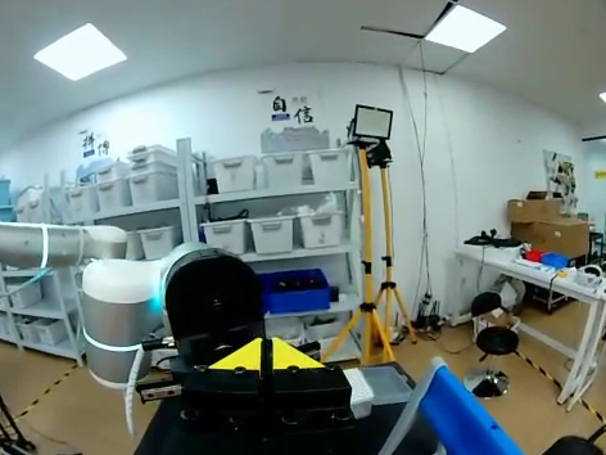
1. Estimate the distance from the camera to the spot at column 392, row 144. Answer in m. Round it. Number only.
2.4
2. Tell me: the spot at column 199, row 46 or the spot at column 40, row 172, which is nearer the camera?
spot at column 199, row 46
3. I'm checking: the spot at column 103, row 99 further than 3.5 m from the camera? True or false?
False
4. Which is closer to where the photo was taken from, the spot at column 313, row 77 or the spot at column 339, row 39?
spot at column 339, row 39
